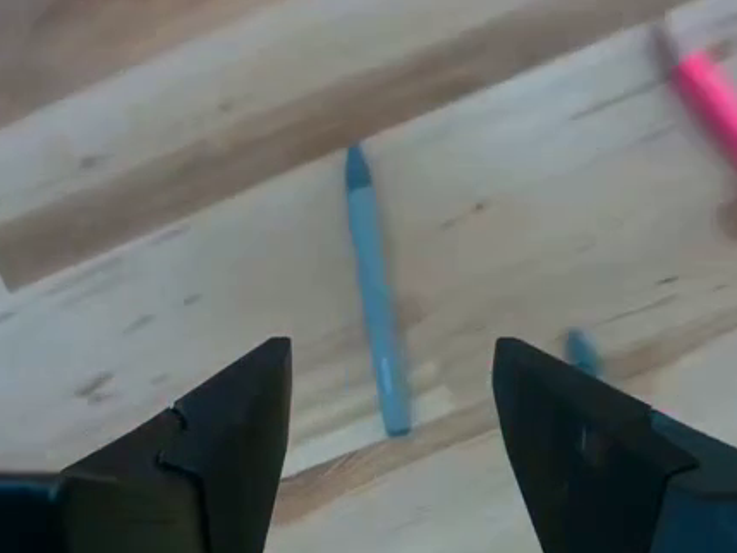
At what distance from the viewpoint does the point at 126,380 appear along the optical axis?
172 mm

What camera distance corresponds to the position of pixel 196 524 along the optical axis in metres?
0.06

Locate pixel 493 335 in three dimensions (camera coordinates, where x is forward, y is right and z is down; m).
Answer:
(0.172, 0.038, 0.018)

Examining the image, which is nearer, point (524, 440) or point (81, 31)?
point (524, 440)

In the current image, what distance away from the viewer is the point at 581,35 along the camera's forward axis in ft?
0.51

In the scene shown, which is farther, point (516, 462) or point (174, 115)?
point (174, 115)

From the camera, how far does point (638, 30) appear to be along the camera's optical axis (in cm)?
15.7

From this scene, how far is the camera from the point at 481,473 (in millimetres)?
180

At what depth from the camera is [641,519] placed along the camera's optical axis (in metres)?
0.06

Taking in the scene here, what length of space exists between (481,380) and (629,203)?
69 mm

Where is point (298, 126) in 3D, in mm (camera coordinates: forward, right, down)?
(159, -20, -43)

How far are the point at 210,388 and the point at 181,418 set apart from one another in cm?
1.0

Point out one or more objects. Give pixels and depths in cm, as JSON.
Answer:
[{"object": "short grey-blue crayon", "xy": [375, 299], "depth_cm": 16.8}]

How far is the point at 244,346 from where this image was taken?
0.17 meters

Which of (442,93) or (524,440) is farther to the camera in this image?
(442,93)

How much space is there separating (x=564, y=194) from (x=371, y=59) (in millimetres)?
68

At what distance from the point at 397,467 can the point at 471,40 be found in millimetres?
132

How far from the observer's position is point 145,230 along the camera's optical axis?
16.4 cm
